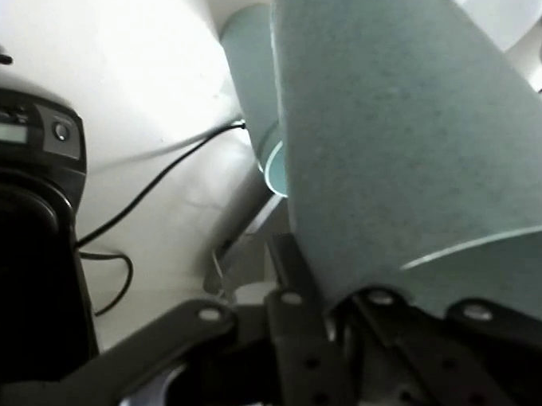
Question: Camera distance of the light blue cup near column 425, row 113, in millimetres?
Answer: 142 millimetres.

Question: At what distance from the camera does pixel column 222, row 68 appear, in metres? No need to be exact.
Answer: 0.50 metres.

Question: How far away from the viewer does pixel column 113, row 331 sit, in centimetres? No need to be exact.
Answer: 69 centimetres.

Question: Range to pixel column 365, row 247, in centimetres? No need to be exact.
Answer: 13 centimetres.

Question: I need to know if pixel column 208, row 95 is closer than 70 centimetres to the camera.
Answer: Yes.

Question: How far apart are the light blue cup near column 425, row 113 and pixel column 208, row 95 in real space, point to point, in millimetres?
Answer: 390 millimetres.

